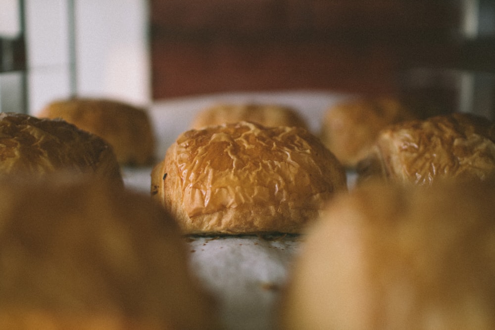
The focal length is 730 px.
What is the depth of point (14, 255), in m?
0.231
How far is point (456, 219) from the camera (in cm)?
23.9
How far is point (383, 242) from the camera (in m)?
0.237
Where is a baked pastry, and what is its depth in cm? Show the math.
Location: (246, 179)
Edges: (151, 182), (344, 175)
Size in the image = √((344 - 151)² + (182 - 175)²) = 193 px
True size ≈ 10.0 cm
Distance = focal length × true size / size in the image = 730 × 10.0 / 193 = 37.8 cm
